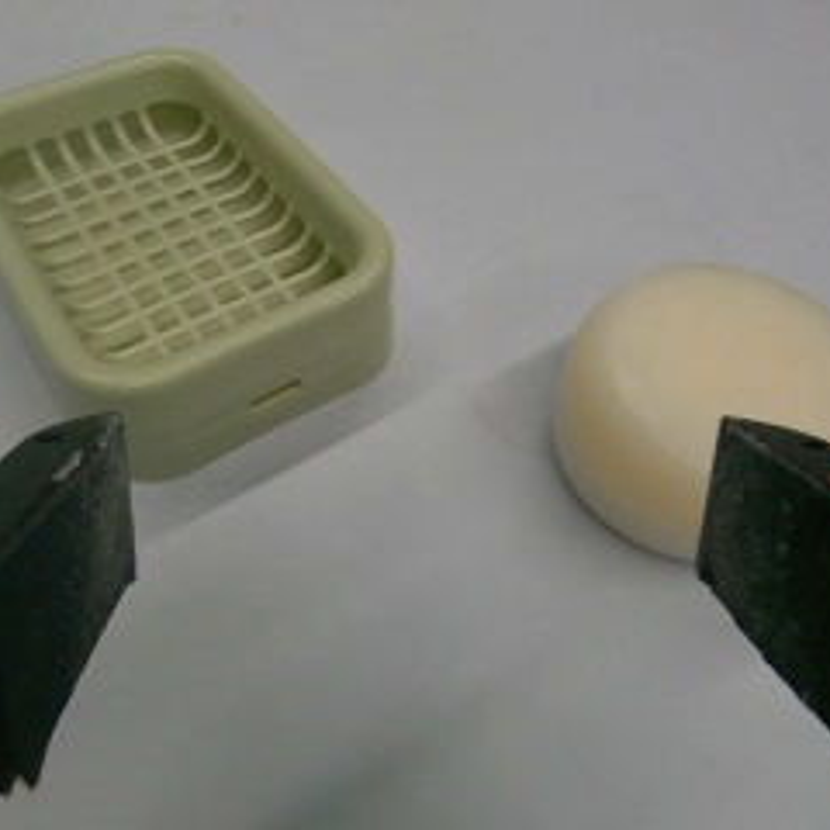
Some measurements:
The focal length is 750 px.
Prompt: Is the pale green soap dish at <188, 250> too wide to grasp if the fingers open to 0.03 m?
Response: yes

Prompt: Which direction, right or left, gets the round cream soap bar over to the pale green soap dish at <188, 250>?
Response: left

